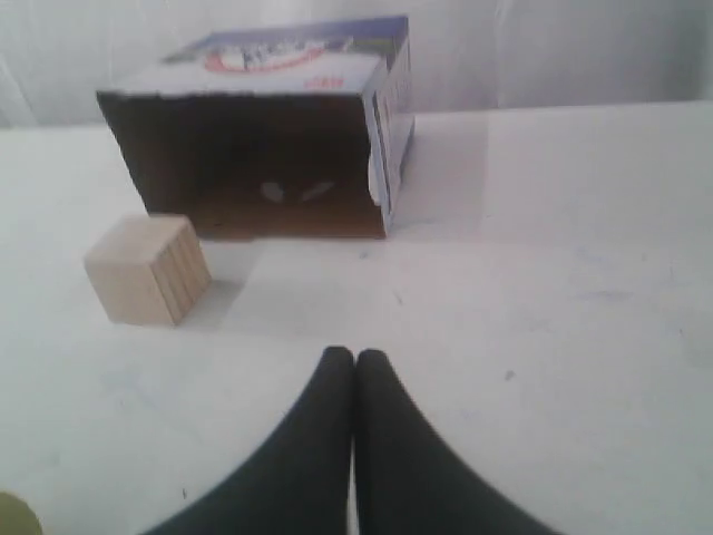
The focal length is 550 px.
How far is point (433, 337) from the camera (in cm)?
38.7
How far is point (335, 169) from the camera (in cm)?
61.7
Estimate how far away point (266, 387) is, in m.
0.37
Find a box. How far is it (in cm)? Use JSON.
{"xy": [275, 130], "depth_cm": 69.5}
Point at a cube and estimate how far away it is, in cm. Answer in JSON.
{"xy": [147, 270], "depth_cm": 40.3}
